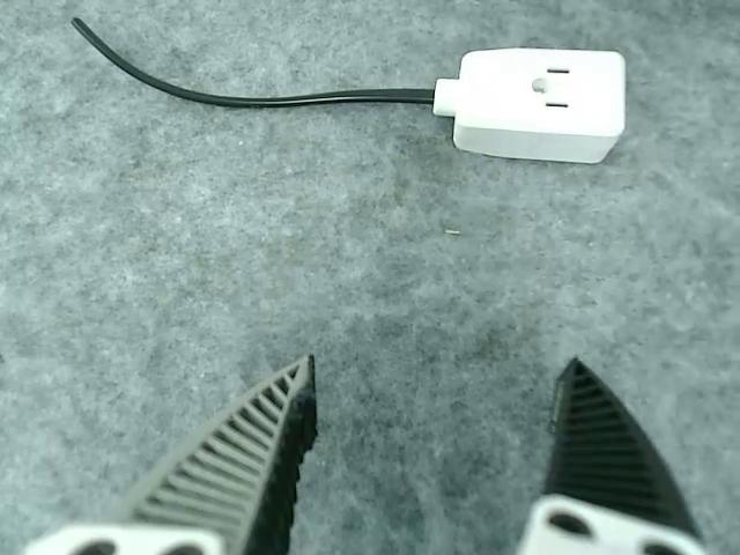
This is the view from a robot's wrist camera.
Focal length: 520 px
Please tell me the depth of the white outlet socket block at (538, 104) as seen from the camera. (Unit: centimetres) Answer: 15.6 centimetres
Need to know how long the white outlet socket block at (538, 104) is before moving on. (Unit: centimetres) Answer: 5.6 centimetres
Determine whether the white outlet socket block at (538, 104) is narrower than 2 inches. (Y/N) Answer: Y
